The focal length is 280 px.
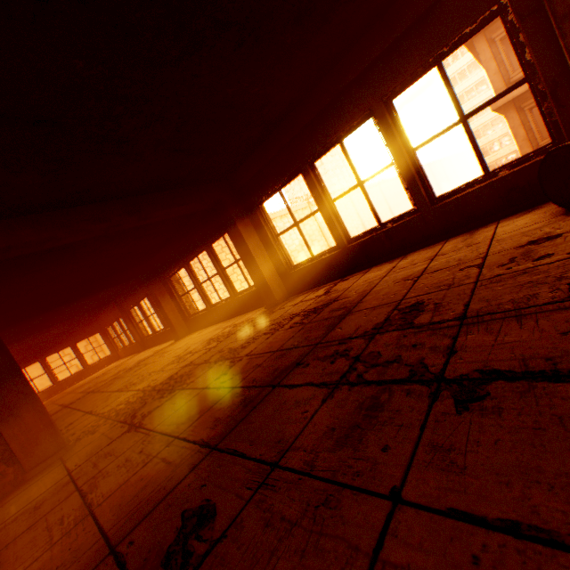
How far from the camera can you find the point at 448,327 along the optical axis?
1.58 m

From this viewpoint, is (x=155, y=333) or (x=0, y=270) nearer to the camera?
(x=0, y=270)

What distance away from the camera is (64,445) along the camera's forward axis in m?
3.10

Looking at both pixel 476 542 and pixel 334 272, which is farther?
pixel 334 272

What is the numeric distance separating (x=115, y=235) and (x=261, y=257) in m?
2.83

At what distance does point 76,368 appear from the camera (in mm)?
31047

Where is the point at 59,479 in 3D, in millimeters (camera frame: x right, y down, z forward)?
(-1889, 1628, 2385)

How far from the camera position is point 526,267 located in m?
1.80

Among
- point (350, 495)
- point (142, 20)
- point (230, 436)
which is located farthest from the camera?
point (142, 20)

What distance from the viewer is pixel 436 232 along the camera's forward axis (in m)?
3.87

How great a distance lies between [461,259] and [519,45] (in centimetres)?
226

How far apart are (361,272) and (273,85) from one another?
2.78 m

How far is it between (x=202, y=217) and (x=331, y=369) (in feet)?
18.8

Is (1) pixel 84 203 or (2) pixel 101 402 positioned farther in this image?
(2) pixel 101 402

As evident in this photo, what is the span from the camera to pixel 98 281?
8.16m

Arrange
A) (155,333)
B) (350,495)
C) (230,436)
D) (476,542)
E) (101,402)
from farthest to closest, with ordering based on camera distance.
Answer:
(155,333), (101,402), (230,436), (350,495), (476,542)

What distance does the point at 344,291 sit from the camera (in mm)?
3785

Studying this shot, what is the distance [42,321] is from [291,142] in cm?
1016

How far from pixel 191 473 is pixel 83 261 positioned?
6020mm

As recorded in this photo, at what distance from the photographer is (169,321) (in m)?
9.29

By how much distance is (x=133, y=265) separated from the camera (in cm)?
851

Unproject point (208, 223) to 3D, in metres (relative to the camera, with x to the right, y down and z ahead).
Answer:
(-1.82, -1.48, 6.80)

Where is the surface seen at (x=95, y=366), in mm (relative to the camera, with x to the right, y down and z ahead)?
(-10480, 4512, 15781)
